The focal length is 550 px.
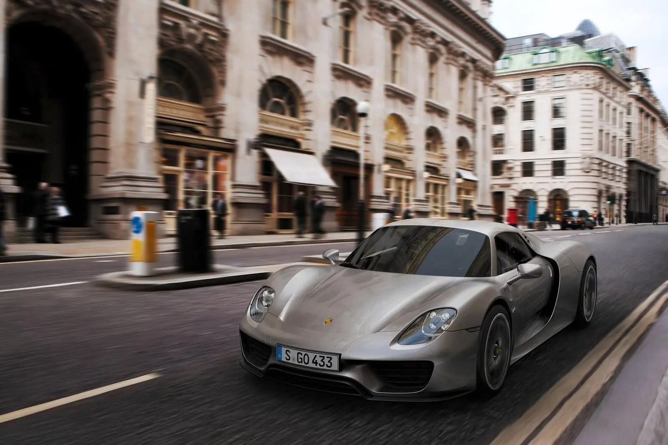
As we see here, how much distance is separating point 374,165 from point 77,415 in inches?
1055

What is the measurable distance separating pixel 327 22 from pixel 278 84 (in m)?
4.54

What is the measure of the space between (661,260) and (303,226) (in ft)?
41.2

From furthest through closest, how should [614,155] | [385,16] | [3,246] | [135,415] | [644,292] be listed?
[614,155] > [385,16] > [3,246] > [644,292] > [135,415]

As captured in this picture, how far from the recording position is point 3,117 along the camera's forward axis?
613 inches

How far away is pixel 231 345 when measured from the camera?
4.72 meters

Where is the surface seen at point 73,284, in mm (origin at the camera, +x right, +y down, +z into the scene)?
(-3783, 906, 8000)

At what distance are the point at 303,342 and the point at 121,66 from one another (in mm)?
16976

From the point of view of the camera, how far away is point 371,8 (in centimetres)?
2950

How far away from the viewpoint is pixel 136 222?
8.43 m

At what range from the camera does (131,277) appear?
8164 mm

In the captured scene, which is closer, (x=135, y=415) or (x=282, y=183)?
(x=135, y=415)

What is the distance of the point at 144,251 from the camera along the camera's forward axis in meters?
8.18

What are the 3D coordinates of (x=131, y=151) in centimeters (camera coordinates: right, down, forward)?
(-657, -231, 1788)

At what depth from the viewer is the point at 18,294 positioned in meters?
7.12

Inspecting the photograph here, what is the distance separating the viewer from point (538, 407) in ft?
10.8

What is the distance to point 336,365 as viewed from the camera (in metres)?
3.06

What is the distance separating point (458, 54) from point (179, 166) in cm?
2506

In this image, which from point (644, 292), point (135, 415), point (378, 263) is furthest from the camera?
point (644, 292)

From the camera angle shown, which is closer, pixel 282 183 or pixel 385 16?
pixel 282 183

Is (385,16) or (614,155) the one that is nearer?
(385,16)

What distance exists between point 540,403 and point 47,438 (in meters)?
2.76

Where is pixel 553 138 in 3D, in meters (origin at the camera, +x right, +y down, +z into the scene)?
(24.51, -9.33, 61.47)
